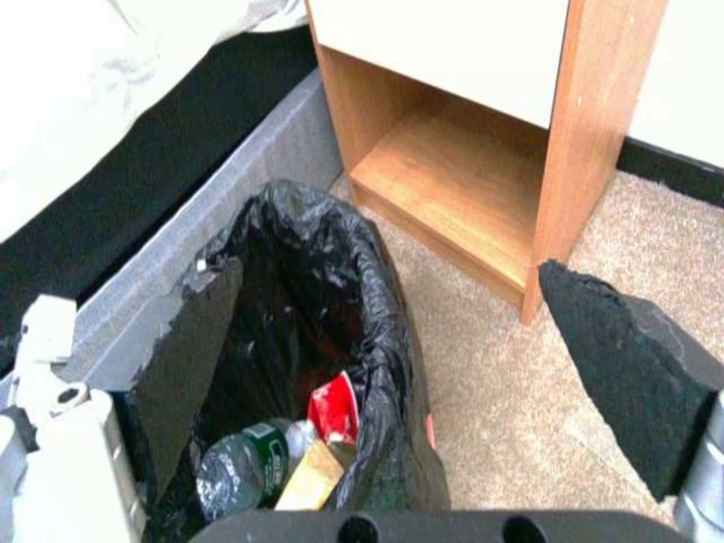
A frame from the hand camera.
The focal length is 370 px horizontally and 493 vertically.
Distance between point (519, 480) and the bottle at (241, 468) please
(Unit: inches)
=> 14.0
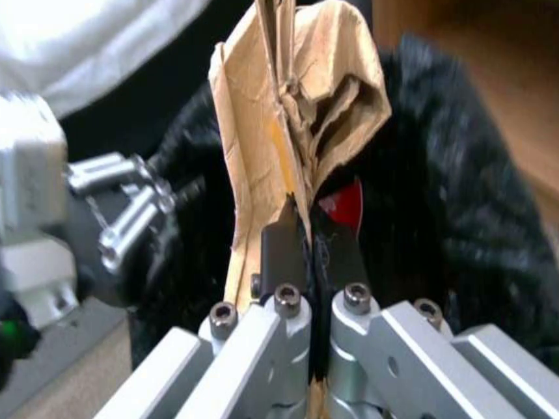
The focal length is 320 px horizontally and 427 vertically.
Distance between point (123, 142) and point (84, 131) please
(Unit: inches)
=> 2.4
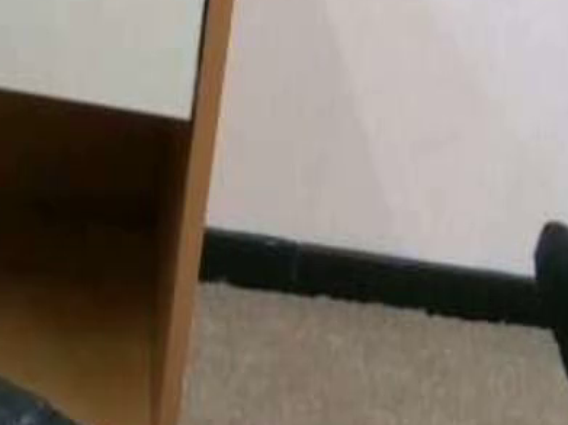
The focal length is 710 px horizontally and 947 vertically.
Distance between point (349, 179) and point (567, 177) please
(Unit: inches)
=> 9.5
